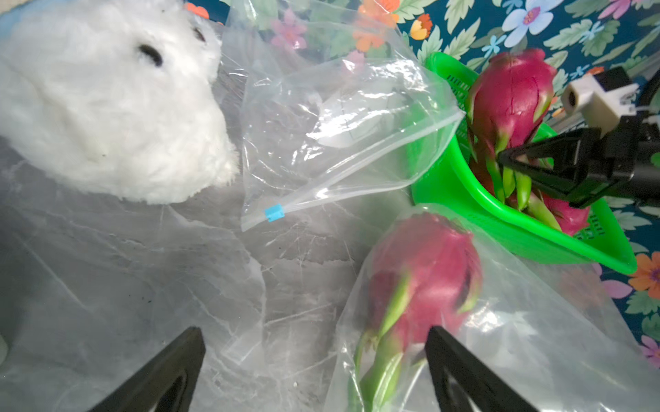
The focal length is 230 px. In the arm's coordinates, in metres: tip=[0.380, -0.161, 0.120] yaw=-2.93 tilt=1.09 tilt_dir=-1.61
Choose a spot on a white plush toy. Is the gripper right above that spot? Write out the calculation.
White plush toy: pixel (107, 106)
Spot straight below the gripper: (260, 348)
Gap right in the image ≈ -0.111 m
Gap up in the image ≈ 0.093 m
Image right, in the arm's axes = (cos(yaw), sin(yaw)) = (cos(-2.93), sin(-2.93)) = (-0.978, -0.210)
Image up, in the arm's axes = (-sin(yaw), cos(yaw)) = (0.210, -0.978)
Move = gap right × image right + gap up × image up = -0.111 × (-0.978, -0.210) + 0.093 × (0.210, -0.978) = (0.128, -0.068) m
Target = tip + move = (0.380, -0.161) + (0.128, -0.068) = (0.508, -0.229) m
Distance to move = √(0.128² + (-0.068)²) = 0.145 m
Lined up (within 0.02 m)? 0.145 ≥ 0.02, so no
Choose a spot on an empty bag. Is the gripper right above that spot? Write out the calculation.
Empty bag: pixel (338, 124)
Spot straight below the gripper: (260, 348)
Gap right in the image ≈ 0.027 m
Gap up in the image ≈ 0.154 m
Image right, in the arm's axes = (cos(yaw), sin(yaw)) = (cos(-2.93), sin(-2.93)) = (-0.978, -0.210)
Image up, in the arm's axes = (-sin(yaw), cos(yaw)) = (0.210, -0.978)
Move = gap right × image right + gap up × image up = 0.027 × (-0.978, -0.210) + 0.154 × (0.210, -0.978) = (0.006, -0.156) m
Target = tip + move = (0.380, -0.161) + (0.006, -0.156) = (0.386, -0.317) m
Distance to move = √(0.006² + (-0.156)²) = 0.156 m
Lined up (within 0.02 m)? 0.156 ≥ 0.02, so no
